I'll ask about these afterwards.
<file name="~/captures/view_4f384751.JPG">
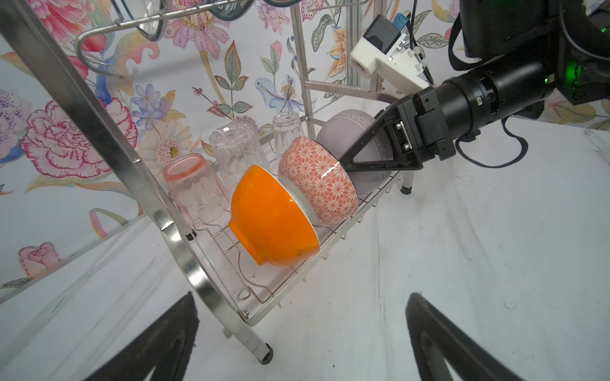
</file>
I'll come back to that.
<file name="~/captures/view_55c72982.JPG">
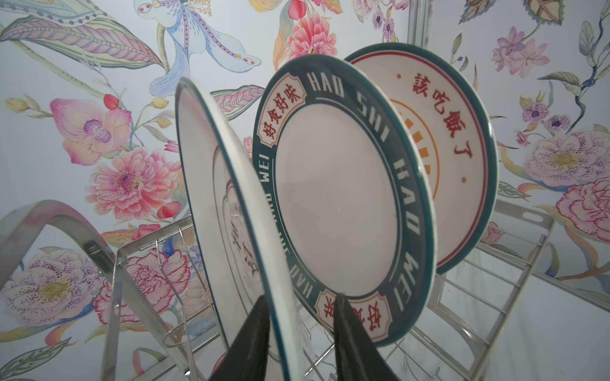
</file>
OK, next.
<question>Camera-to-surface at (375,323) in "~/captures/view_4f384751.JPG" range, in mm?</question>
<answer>236</answer>
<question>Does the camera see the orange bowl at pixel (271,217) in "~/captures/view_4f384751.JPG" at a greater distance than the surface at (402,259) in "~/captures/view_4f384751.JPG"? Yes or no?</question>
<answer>no</answer>
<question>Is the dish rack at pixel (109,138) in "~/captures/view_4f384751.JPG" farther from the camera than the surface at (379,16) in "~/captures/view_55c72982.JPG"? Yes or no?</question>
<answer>no</answer>
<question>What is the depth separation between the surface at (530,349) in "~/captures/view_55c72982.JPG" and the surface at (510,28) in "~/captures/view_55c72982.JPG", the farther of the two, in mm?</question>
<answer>66</answer>
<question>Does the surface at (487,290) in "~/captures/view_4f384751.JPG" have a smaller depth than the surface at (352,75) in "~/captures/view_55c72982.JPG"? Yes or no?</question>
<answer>no</answer>
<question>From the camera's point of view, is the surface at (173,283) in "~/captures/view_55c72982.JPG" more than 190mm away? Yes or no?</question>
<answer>yes</answer>
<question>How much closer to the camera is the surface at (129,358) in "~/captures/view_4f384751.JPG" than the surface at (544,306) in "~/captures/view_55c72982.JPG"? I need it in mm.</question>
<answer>356</answer>
